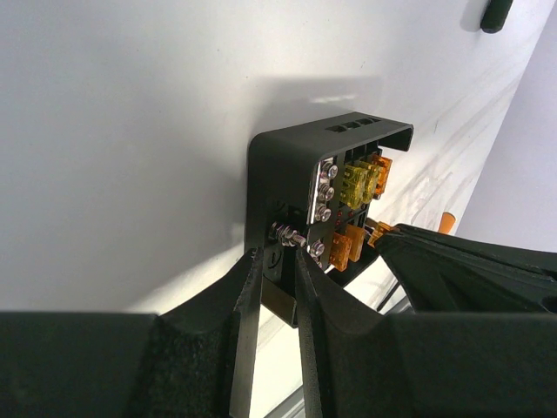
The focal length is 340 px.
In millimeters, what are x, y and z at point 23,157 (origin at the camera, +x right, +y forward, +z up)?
(-60, 79, 12)

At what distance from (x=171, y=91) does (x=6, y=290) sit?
0.07 metres

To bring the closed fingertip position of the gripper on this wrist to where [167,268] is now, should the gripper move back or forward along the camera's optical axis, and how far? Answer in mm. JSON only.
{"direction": "back", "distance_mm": 24}

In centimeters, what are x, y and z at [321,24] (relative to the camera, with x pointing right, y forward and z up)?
(1.7, 13.7, 7.5)

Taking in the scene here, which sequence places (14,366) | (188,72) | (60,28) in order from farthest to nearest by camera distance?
(188,72)
(60,28)
(14,366)

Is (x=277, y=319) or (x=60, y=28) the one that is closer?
(x=60, y=28)

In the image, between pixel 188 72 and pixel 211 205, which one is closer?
pixel 188 72

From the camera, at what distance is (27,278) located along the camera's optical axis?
0.296 ft

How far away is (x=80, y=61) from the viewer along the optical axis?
0.261ft

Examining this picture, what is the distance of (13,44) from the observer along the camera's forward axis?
0.07m

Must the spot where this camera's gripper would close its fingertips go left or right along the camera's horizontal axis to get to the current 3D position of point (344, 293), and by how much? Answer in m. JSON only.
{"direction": "right", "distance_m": 0.024}

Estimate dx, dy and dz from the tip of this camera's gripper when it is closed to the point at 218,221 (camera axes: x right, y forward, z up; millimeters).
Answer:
(-18, -12, 13)

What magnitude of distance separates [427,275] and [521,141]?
55.1 cm

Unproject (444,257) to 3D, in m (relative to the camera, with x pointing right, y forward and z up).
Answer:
(0.073, 0.151, -0.021)

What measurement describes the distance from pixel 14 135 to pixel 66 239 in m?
0.03

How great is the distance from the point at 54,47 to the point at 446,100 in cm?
30.6

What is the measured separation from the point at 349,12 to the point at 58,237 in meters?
0.14

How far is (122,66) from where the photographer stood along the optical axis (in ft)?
0.28

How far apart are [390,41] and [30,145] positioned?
176 millimetres

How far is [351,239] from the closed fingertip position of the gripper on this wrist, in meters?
0.04

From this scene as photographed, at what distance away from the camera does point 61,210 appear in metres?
0.09

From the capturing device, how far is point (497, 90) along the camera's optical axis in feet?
1.46

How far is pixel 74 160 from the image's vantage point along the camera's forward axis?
0.09m

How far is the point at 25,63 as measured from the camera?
72mm

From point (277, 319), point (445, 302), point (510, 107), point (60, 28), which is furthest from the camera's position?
point (510, 107)

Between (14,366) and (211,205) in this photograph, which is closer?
(14,366)

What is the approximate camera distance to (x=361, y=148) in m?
0.15
